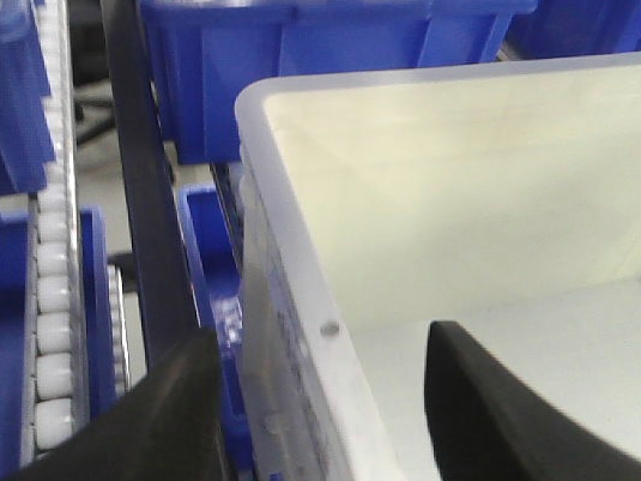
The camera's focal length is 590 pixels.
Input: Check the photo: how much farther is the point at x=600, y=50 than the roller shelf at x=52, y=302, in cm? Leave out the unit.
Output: 18.8
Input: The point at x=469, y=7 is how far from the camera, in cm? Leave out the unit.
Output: 50.3
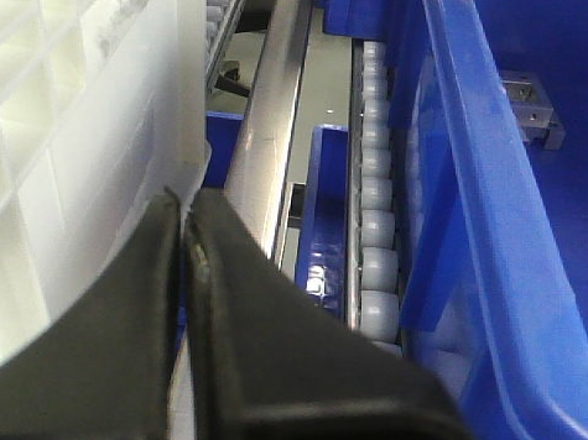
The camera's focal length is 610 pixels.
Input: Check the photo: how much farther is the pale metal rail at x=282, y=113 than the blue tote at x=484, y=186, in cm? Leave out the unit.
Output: 31.0
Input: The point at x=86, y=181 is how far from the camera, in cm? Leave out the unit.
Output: 22.9
